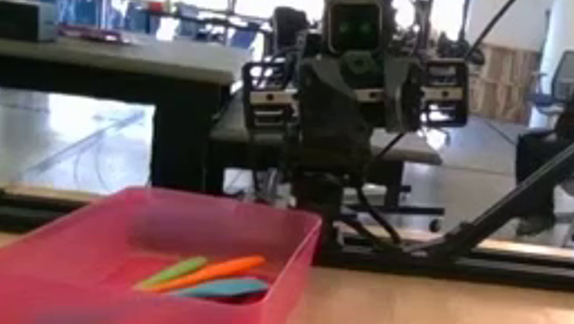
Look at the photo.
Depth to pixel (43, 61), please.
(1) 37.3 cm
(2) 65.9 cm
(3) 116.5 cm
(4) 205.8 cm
3

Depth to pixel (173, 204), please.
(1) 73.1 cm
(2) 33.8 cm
1

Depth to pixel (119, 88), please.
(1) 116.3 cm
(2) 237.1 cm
1

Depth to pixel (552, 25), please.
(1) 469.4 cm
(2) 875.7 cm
1

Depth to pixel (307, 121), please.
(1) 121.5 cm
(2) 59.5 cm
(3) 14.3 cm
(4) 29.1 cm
2

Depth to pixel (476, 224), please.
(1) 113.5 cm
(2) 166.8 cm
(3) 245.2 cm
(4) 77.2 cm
4

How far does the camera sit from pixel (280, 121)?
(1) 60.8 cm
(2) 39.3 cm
1

